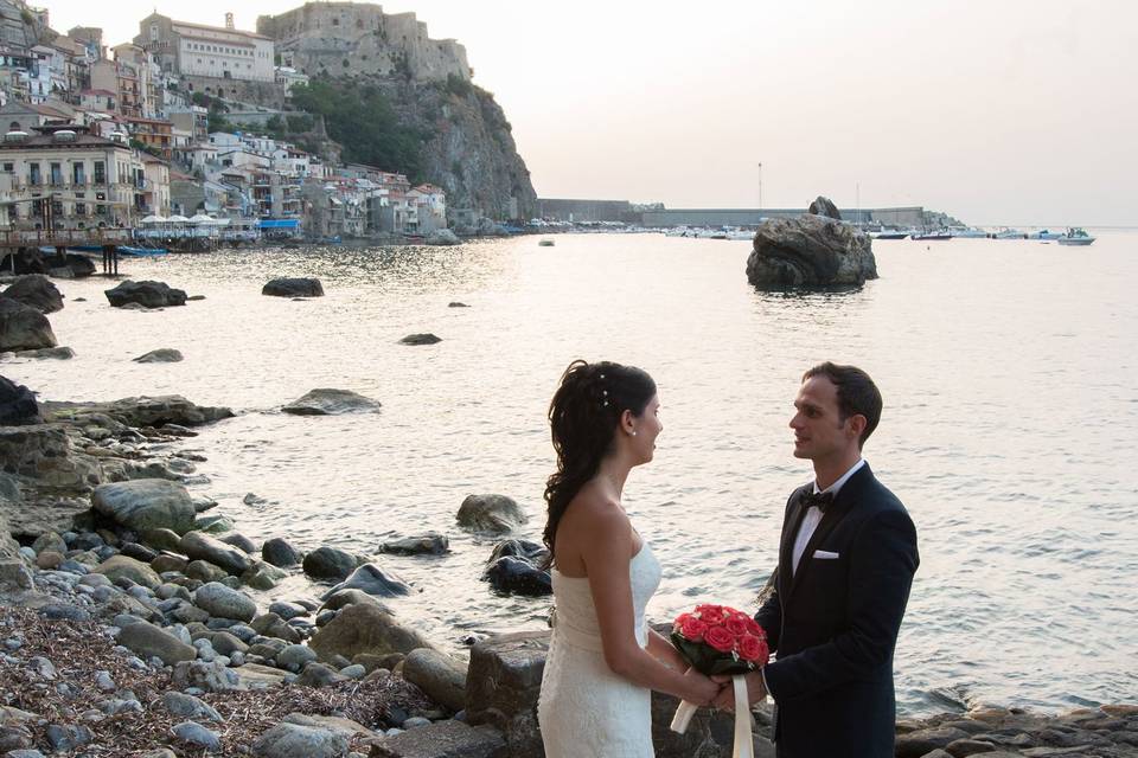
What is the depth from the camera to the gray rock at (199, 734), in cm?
605.5
